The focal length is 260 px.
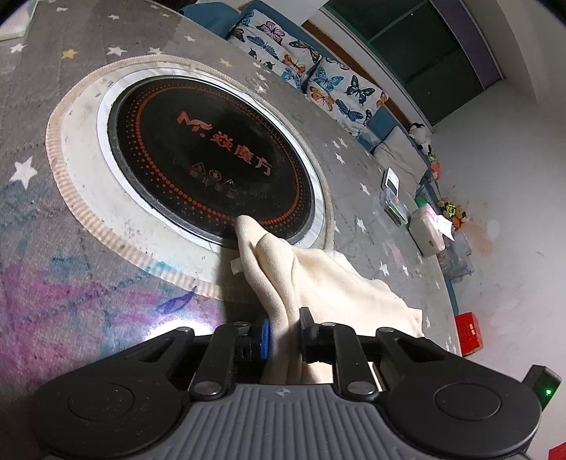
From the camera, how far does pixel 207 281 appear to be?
0.16 meters

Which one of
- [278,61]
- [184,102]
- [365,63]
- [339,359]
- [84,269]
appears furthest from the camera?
[365,63]

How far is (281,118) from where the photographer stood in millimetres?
349

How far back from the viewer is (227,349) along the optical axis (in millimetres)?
81

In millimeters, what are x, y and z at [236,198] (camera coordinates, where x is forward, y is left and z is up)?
(214, 40, 42)

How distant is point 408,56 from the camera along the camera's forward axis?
2032mm

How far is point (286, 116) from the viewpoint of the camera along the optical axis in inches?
14.28

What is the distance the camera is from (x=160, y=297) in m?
0.13

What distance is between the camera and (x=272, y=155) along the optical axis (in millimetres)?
288

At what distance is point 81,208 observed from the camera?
11.6 centimetres

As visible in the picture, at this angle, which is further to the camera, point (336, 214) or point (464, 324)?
point (464, 324)

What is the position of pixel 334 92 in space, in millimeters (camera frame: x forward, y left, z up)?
(1634, -358, 1131)

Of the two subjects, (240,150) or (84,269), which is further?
(240,150)

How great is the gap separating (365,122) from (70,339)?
7.139 feet

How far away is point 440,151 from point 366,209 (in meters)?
2.90

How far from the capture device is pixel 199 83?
26.1 centimetres

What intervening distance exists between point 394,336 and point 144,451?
0.09 meters

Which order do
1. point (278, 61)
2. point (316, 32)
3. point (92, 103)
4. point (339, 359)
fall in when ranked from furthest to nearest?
point (316, 32) > point (278, 61) > point (92, 103) > point (339, 359)

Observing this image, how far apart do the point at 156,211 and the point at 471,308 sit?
230.6 cm

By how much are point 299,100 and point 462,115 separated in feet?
10.34

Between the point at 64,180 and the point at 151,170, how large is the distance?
6.6cm

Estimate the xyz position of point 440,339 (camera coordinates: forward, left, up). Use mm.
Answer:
(388, -277, -161)

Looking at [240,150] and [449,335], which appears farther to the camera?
[449,335]
